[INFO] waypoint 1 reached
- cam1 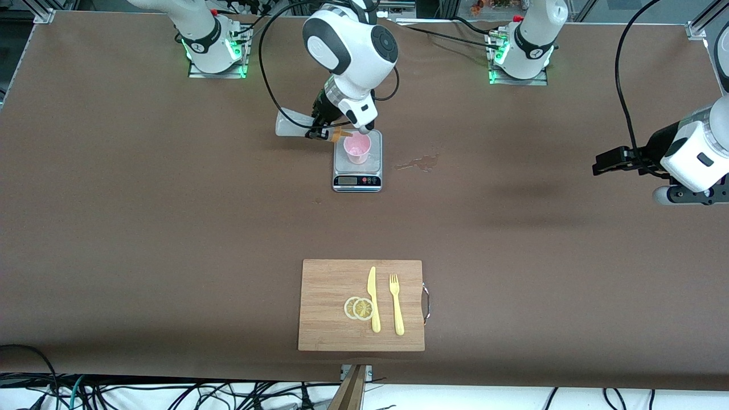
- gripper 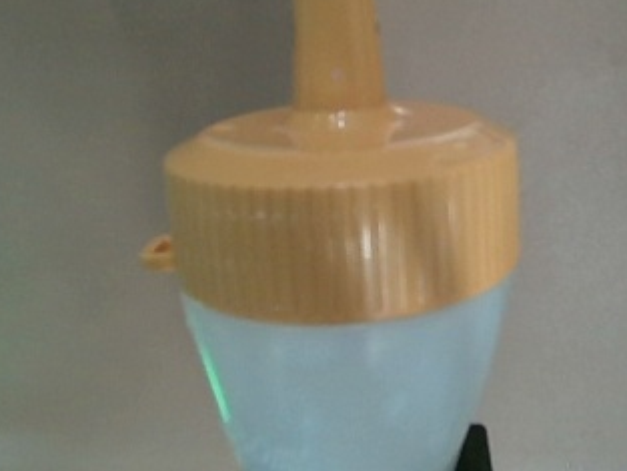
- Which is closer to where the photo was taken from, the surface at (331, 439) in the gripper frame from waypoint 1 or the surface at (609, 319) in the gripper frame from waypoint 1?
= surface at (331, 439) in the gripper frame from waypoint 1
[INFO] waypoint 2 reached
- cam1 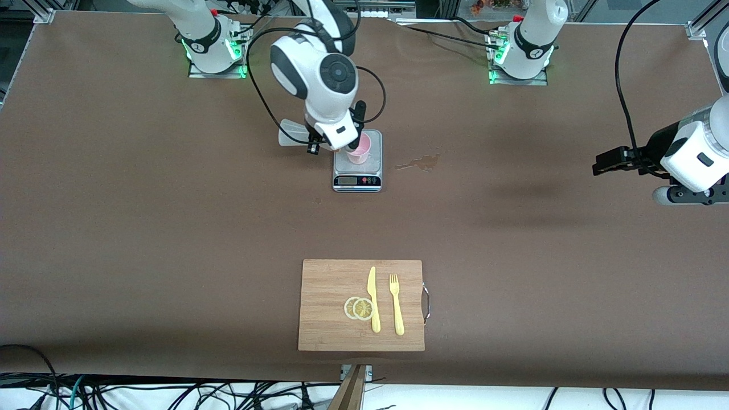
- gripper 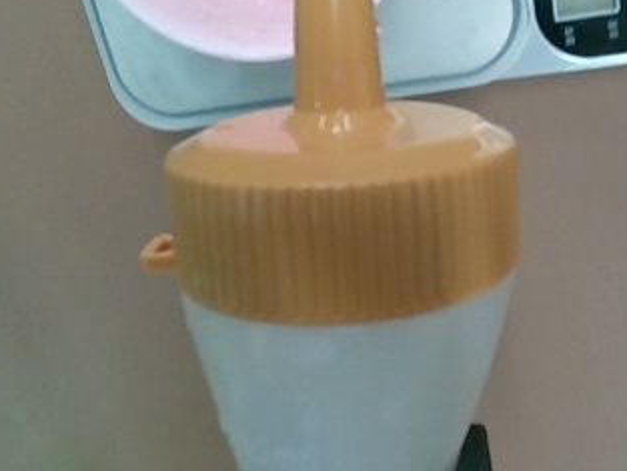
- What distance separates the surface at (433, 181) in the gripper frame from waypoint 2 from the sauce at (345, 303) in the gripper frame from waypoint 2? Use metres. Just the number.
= 0.018
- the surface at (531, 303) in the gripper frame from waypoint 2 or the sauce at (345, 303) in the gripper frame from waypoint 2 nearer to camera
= sauce at (345, 303) in the gripper frame from waypoint 2
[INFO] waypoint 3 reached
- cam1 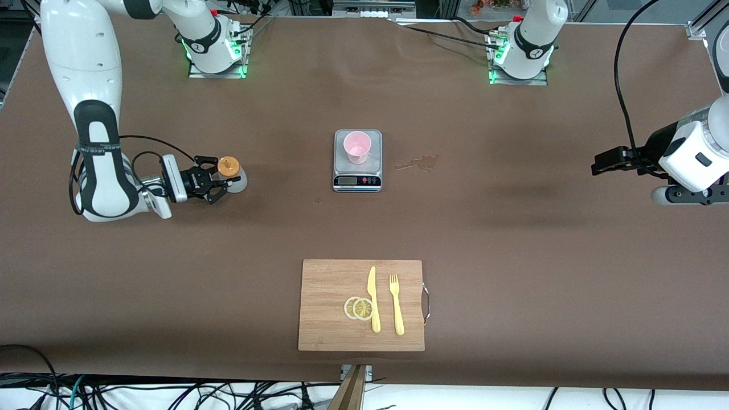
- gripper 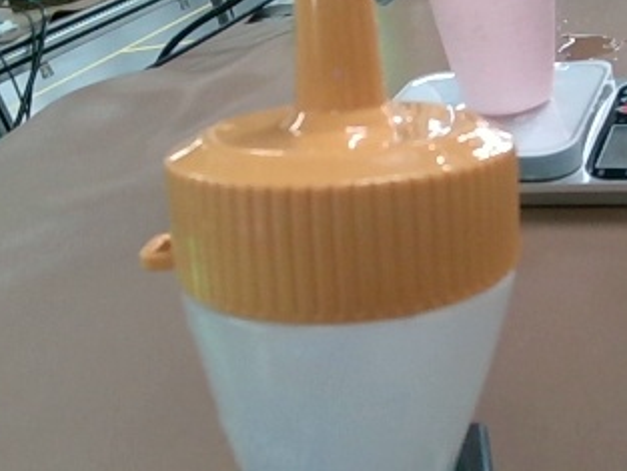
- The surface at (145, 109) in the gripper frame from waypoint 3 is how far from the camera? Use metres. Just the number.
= 0.813
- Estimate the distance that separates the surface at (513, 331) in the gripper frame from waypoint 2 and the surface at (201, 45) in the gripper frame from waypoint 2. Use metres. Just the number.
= 0.206
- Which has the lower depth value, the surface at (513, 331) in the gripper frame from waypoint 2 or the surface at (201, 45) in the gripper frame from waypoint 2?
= surface at (201, 45) in the gripper frame from waypoint 2
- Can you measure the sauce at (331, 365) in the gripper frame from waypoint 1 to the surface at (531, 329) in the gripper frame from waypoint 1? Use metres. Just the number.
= 0.327
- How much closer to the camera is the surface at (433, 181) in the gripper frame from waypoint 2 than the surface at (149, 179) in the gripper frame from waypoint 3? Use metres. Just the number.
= 0.537
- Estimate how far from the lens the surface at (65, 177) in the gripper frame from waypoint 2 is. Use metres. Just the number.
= 0.347
